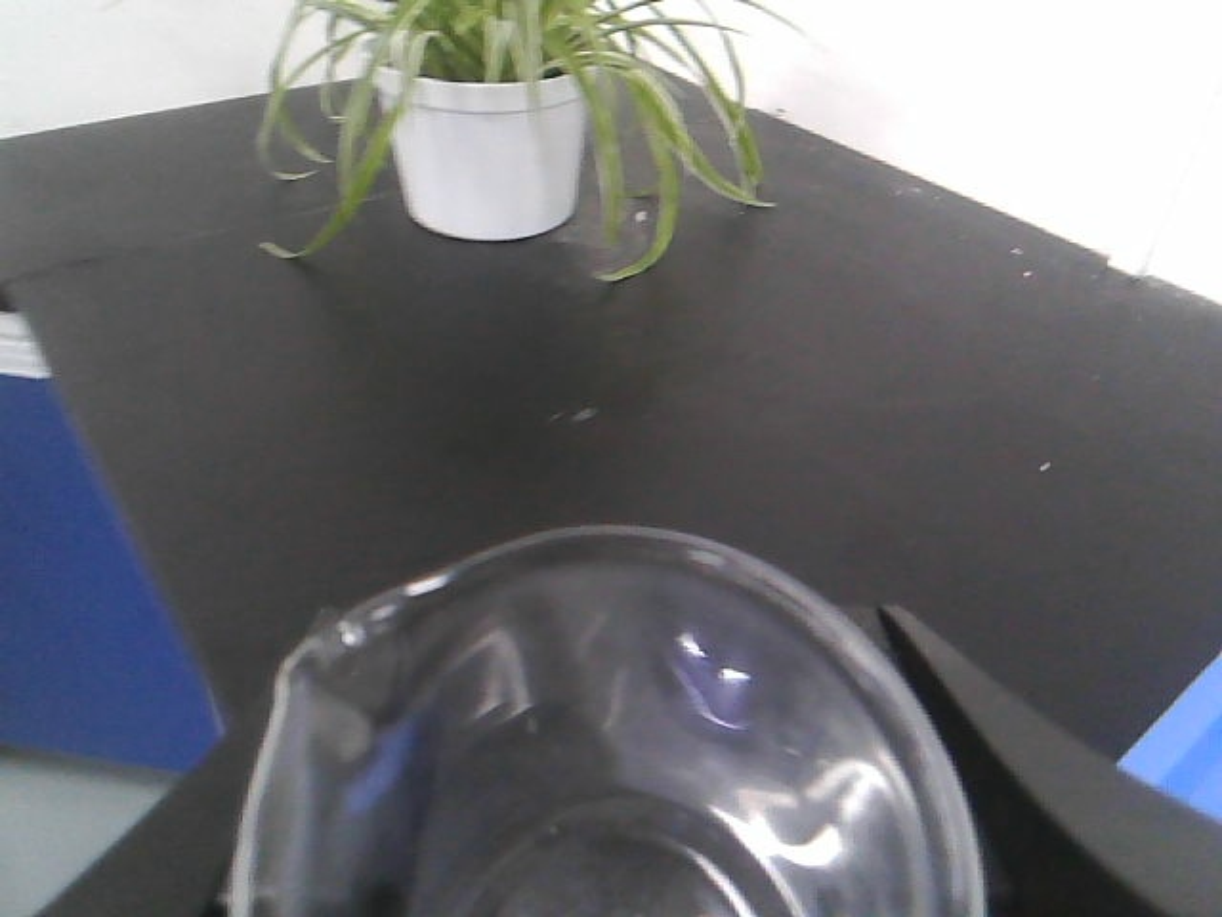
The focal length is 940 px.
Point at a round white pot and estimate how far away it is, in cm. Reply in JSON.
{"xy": [485, 151], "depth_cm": 70.4}
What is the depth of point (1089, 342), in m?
0.699
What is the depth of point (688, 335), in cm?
67.9
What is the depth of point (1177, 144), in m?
0.713
